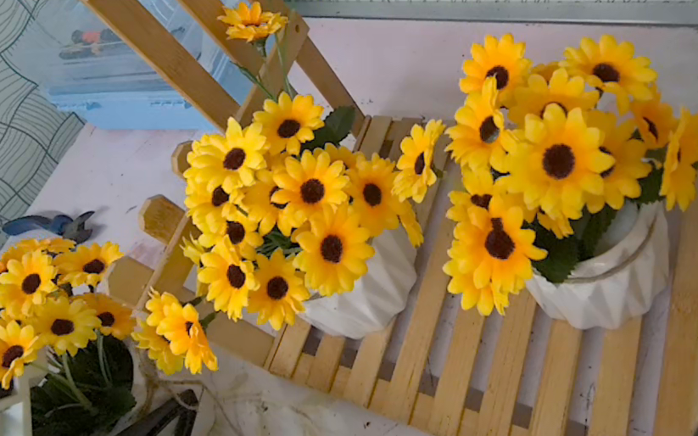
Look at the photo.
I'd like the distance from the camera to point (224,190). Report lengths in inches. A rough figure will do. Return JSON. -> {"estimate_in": 12}
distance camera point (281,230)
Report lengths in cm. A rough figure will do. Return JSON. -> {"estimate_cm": 30}
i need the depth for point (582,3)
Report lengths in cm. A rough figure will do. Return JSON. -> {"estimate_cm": 48}
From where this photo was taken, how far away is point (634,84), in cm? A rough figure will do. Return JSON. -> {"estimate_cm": 22}
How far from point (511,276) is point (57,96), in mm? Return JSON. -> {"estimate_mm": 607}
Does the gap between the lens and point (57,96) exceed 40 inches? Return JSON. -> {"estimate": false}
